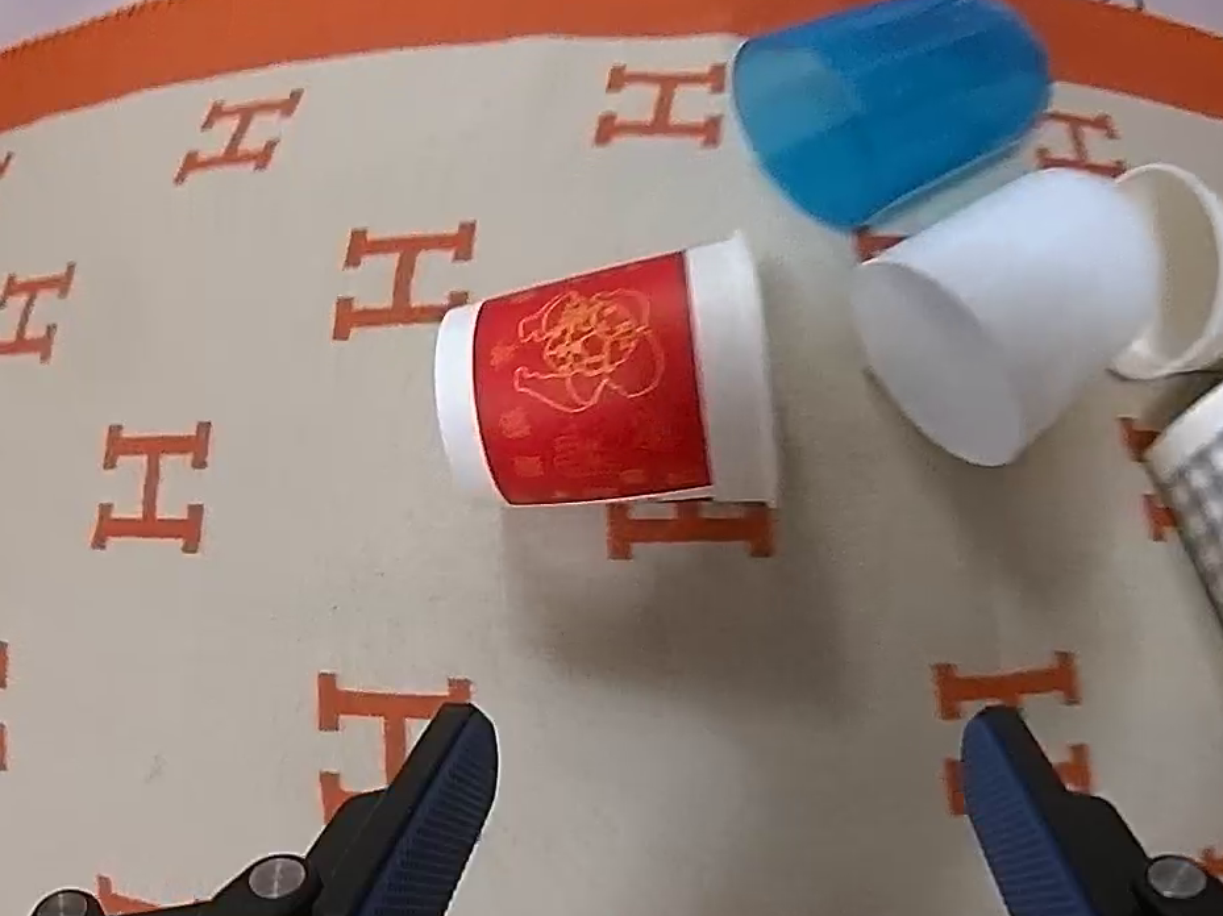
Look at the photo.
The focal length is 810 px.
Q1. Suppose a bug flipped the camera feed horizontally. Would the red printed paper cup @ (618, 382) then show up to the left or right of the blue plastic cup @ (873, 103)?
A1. right

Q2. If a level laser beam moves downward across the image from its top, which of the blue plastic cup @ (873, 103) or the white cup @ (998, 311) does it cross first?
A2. the blue plastic cup

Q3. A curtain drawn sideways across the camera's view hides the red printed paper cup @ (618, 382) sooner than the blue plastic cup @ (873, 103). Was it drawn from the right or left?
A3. left

